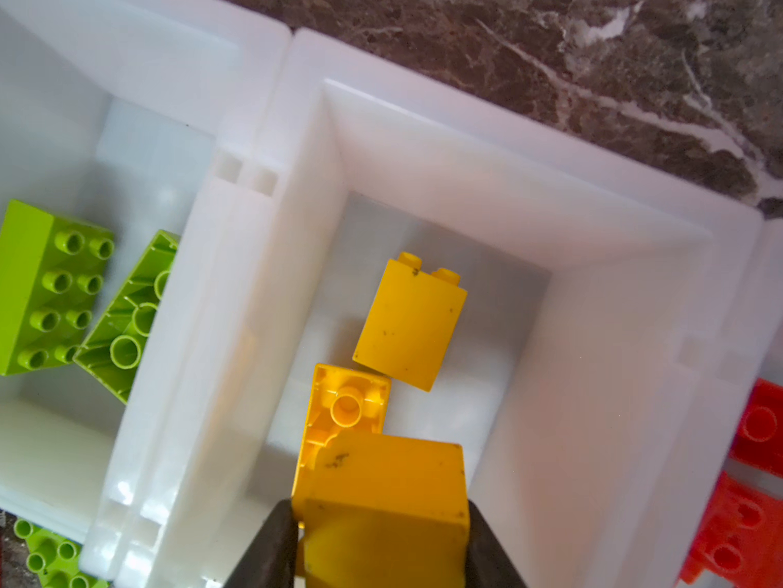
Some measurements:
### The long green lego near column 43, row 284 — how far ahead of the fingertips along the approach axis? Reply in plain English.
For the fingertips to be even with the long green lego near column 43, row 284, the arm must advance 2.7 inches.

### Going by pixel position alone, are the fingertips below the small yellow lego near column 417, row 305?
Yes.

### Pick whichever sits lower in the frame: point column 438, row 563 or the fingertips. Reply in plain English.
In the frame, point column 438, row 563 appears lower than the fingertips.

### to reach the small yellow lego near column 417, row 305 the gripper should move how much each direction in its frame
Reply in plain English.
To touch the small yellow lego near column 417, row 305, the robot must shift its gripper 0.7 inches to the right, 1.4 inches up and 2.1 inches forward.

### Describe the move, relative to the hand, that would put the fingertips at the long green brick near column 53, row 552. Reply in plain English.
For the tool tip to get to the long green brick near column 53, row 552, move it 5.9 inches to the left, 3.1 inches down and 1.6 inches forward.

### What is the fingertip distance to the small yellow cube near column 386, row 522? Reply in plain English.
The small yellow cube near column 386, row 522 sits 0.8 inches from the gripper's fingertips.

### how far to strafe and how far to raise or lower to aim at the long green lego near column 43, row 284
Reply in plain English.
The sideways and vertical offset from the gripper's axis to the long green lego near column 43, row 284 is 5.1 inches to the left and 1.5 inches up.

